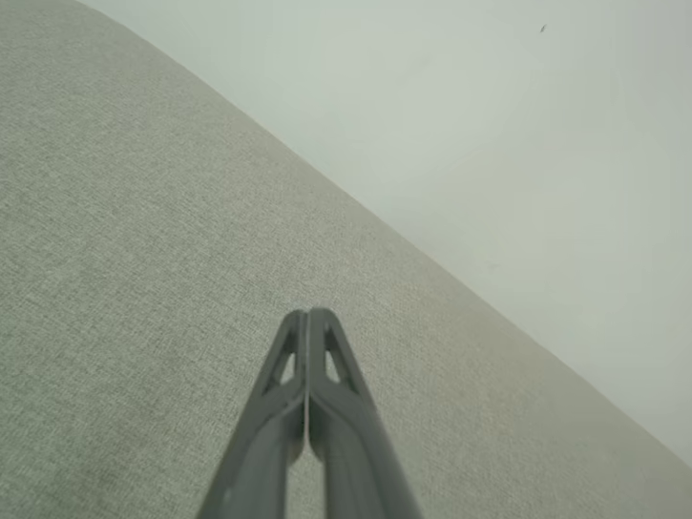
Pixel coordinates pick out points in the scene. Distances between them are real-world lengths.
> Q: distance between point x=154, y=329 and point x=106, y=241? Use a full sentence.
Point x=106, y=241 lies at a distance from point x=154, y=329 of about 5.2 centimeters.
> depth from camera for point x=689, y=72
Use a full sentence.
The camera sees point x=689, y=72 at a depth of 57.7 centimeters.
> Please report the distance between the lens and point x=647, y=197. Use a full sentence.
The range from the camera to point x=647, y=197 is 64.4 centimeters.
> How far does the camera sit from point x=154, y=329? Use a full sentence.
Point x=154, y=329 lies at roughly 19.9 centimeters from the camera.
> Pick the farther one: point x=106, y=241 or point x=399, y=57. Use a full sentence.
As for point x=106, y=241 and point x=399, y=57, the farther away is point x=399, y=57.
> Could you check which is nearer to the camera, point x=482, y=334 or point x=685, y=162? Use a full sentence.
For point x=482, y=334 versus point x=685, y=162, closer to the camera is point x=482, y=334.
